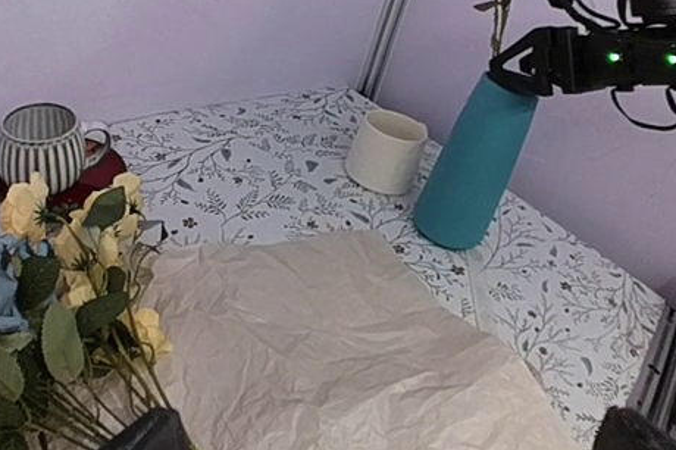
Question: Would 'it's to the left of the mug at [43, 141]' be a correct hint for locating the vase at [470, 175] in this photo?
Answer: no

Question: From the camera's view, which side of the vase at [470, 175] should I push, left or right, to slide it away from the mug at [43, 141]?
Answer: left

